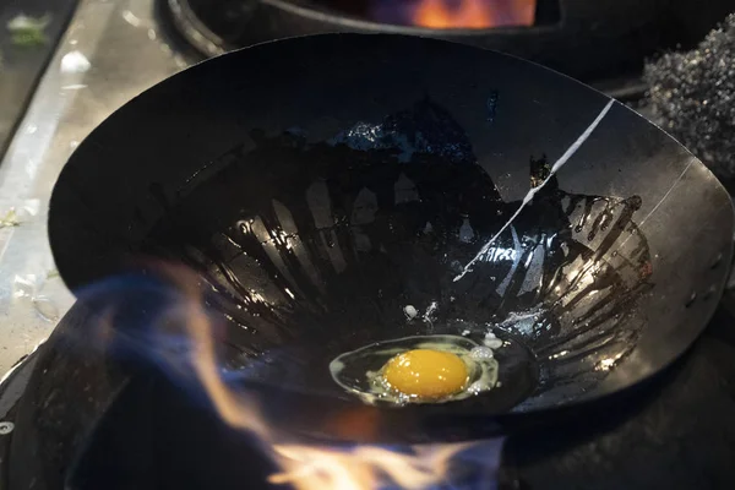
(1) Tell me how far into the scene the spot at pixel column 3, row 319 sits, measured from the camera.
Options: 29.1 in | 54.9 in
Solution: 29.1 in
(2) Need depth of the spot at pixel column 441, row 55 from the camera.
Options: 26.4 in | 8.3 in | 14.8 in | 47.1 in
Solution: 26.4 in
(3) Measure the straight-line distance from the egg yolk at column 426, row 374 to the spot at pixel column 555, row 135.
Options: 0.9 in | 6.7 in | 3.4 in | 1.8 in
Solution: 6.7 in
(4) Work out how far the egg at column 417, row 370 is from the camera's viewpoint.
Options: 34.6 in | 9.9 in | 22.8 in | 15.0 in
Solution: 22.8 in
